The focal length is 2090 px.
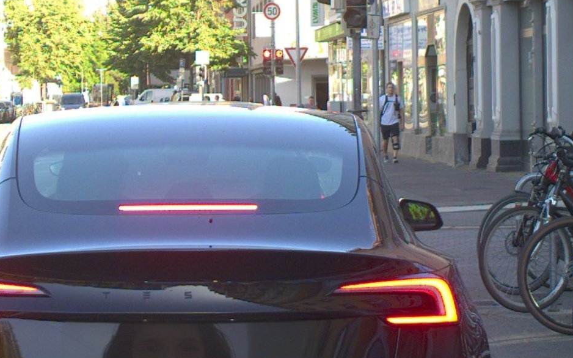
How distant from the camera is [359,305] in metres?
5.87

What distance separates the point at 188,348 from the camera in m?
5.76

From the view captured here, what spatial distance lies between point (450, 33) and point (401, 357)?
1625 inches

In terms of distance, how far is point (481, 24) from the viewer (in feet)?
140

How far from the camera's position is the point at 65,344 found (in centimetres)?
578

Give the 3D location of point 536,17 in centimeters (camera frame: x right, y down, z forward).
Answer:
(443, -286, 3742)

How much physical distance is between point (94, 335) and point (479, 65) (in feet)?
124

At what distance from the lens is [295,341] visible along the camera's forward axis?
18.9 ft

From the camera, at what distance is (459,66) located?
49.0 m

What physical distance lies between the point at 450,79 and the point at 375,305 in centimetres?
4325

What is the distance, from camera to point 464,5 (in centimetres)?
4409

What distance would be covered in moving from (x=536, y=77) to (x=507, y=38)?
188 centimetres

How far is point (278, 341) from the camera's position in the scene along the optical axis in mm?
5653

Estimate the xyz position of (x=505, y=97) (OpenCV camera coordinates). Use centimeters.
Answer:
(407, -151, 3923)

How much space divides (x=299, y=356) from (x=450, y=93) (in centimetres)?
4230

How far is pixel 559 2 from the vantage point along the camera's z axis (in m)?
35.3

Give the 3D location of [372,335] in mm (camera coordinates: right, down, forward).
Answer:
(236, 426, 5776)

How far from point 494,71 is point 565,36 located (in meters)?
6.68
